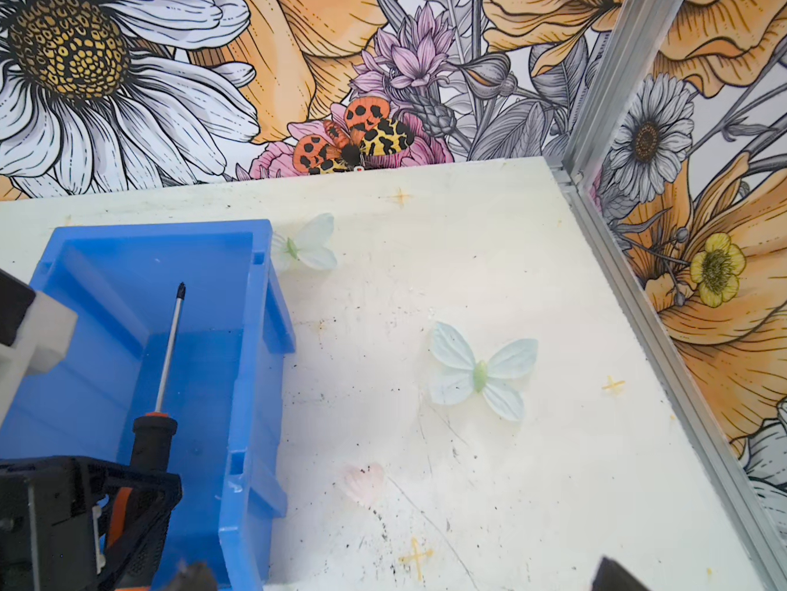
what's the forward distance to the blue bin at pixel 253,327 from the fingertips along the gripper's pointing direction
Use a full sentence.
Along the gripper's pointing direction, the blue bin at pixel 253,327 lies ahead of the fingertips by 16.7 cm.
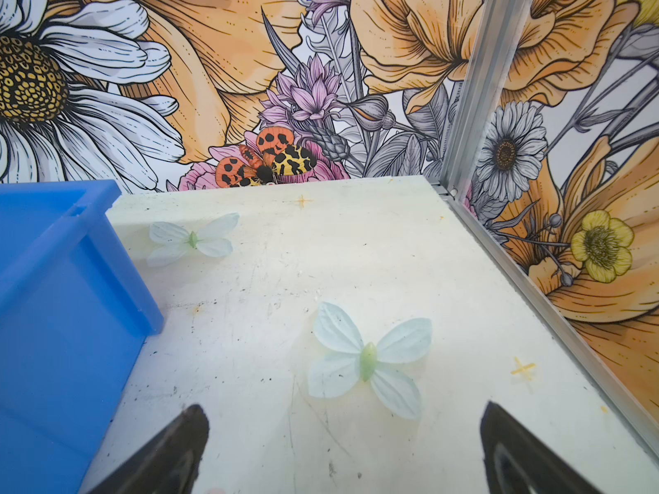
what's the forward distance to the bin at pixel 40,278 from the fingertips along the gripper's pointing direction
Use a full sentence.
Along the gripper's pointing direction, the bin at pixel 40,278 lies ahead of the fingertips by 5.3 cm.
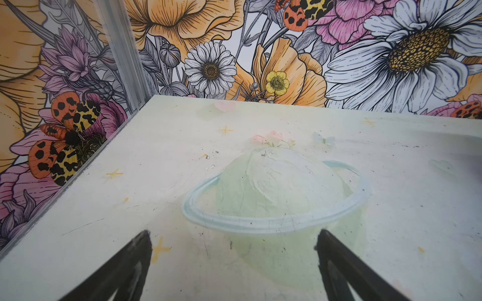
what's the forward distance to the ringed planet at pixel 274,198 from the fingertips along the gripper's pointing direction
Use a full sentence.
Along the gripper's pointing direction, the ringed planet at pixel 274,198 lies ahead of the fingertips by 11.6 cm.
